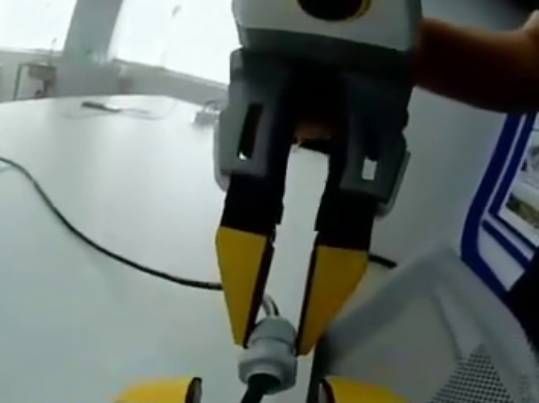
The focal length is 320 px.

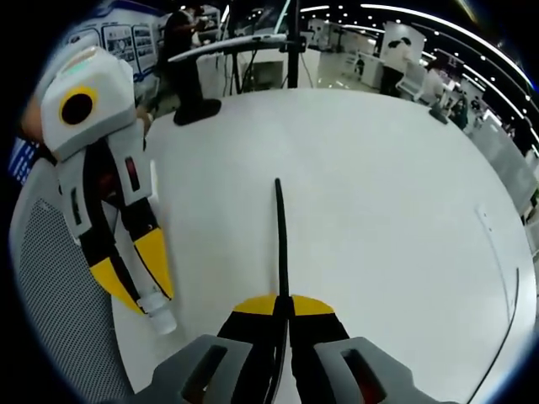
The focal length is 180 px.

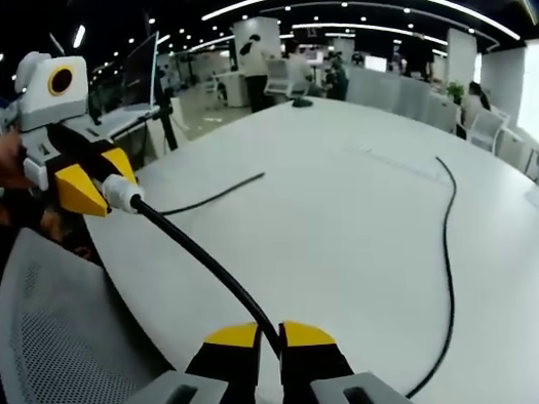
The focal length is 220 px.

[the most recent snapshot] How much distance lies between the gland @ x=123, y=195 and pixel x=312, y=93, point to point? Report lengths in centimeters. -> 331.0 centimetres
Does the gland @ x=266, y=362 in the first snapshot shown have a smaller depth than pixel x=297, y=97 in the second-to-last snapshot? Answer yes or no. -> Yes
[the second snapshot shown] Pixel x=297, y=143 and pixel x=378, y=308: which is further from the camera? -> Pixel x=297, y=143
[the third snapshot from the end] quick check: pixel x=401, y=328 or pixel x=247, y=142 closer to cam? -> Pixel x=247, y=142
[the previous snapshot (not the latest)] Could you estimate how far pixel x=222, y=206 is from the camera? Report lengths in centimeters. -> 17.8 centimetres
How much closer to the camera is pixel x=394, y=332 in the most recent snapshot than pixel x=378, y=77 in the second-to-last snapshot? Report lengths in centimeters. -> 222.3 centimetres
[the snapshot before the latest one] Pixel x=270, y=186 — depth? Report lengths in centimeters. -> 19.3 centimetres
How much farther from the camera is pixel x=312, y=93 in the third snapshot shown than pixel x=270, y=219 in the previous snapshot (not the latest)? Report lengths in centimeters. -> 273.5 centimetres
